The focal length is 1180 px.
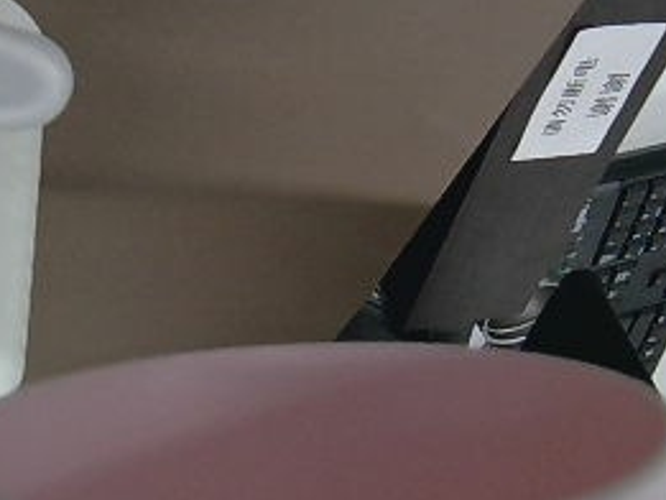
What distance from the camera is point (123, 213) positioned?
0.456 meters

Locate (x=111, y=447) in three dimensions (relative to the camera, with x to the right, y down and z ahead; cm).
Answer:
(-2.2, 2.0, 11.8)

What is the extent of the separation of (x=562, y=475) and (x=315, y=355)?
3.5cm

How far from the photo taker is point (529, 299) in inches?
27.22

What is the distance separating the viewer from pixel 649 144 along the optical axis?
733mm

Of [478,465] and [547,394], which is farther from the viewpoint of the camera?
[547,394]

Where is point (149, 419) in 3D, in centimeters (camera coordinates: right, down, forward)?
(-2.0, 1.8, 12.5)

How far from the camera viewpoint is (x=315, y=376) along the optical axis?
0.140 meters

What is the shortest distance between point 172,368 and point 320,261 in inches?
15.17

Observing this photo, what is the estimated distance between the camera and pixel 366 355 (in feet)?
0.486

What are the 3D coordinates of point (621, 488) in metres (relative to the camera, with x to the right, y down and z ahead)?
(0.028, 0.023, 0.116)

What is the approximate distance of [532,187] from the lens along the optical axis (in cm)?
60.8

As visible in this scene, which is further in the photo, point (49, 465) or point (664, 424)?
point (664, 424)

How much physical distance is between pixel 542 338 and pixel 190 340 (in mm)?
168

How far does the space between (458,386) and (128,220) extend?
332 mm

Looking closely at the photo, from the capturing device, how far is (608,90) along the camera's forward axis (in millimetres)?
571

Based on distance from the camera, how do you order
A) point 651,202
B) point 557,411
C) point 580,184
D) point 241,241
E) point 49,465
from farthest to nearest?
point 651,202 > point 580,184 > point 241,241 > point 557,411 > point 49,465

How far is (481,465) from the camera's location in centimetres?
12.5

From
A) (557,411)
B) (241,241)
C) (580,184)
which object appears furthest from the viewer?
(580,184)

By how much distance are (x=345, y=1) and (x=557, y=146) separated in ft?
0.670

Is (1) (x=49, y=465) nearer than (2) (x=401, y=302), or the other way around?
(1) (x=49, y=465)

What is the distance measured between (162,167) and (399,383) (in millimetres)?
317

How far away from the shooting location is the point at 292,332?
56.2 cm
